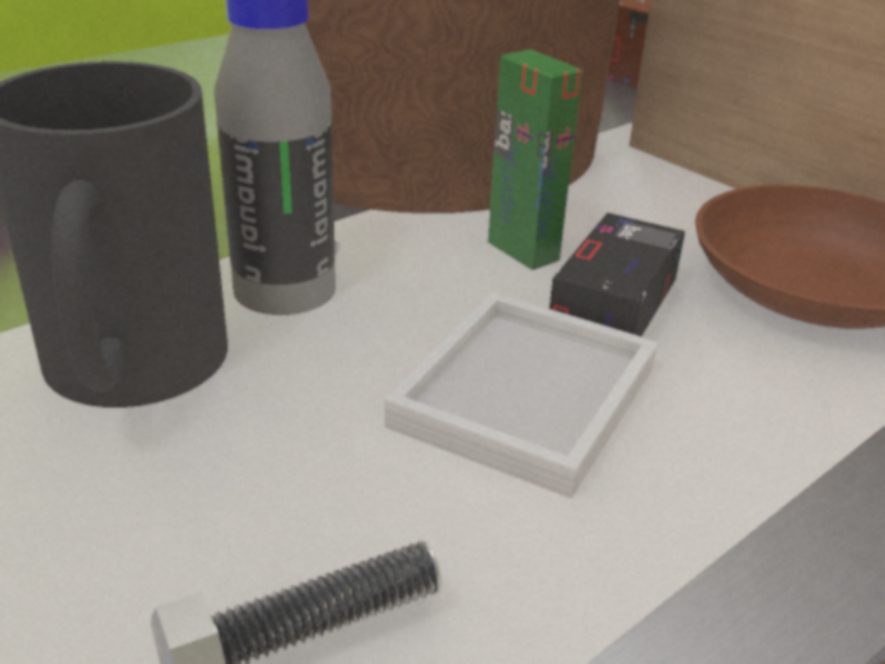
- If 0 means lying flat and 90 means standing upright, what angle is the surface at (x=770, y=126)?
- 90°
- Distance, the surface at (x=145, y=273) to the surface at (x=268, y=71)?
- 0.089m
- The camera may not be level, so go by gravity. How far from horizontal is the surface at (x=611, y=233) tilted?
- 0°
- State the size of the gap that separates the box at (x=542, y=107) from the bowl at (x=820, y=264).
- 0.058m
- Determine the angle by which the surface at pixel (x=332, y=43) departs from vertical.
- 1°
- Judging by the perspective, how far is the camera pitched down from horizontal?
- 33°
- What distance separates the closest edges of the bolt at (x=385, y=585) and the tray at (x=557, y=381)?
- 0.056m
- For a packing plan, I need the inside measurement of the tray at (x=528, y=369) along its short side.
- 0.063m
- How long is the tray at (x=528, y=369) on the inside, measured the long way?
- 0.077m
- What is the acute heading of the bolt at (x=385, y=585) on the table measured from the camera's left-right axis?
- 27°
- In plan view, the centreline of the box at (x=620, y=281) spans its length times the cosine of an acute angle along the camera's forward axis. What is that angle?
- 25°
